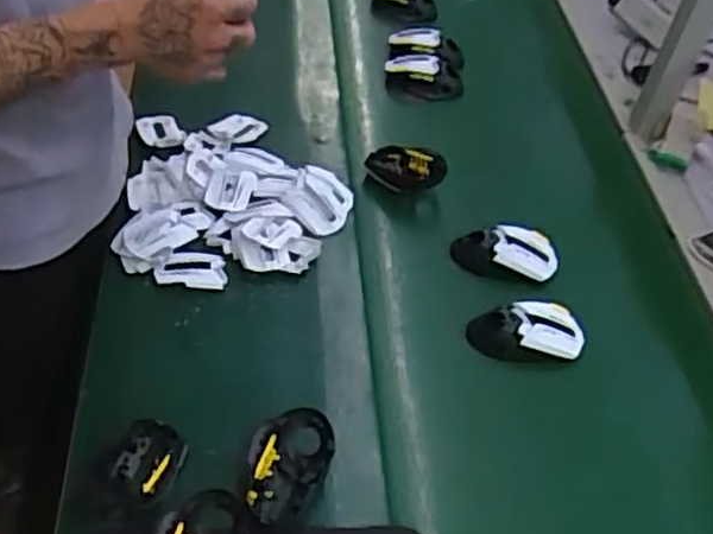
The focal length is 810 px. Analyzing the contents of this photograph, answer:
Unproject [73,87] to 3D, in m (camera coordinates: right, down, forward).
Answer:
(-0.284, -0.178, 0.798)

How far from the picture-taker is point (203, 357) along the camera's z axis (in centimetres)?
85.2

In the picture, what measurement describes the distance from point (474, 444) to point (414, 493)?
8.3 centimetres

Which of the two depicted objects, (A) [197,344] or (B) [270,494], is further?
(A) [197,344]

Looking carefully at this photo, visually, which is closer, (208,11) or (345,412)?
(208,11)

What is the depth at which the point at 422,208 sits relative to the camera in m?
1.095

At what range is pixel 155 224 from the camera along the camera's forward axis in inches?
38.50

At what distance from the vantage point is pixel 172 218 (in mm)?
990

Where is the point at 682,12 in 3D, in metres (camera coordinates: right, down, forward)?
(0.412, -0.322, 1.095)

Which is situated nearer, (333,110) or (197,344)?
(197,344)

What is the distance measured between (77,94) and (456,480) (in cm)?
53.6

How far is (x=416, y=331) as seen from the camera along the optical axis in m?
0.923

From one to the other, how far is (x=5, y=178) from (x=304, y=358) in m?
0.355

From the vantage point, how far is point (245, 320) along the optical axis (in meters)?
0.904

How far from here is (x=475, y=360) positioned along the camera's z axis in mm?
900

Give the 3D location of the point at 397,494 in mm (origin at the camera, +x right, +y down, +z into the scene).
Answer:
(37, 215, 749)

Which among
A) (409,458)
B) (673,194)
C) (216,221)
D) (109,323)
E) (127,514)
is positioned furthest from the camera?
(673,194)

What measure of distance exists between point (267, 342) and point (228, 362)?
0.171ft

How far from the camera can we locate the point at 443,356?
0.898 metres

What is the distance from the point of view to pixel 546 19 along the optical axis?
1.471 m

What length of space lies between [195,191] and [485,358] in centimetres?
42.2

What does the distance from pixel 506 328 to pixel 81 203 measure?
497mm

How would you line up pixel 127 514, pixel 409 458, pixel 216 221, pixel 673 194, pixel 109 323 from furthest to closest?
pixel 673 194 → pixel 216 221 → pixel 109 323 → pixel 409 458 → pixel 127 514
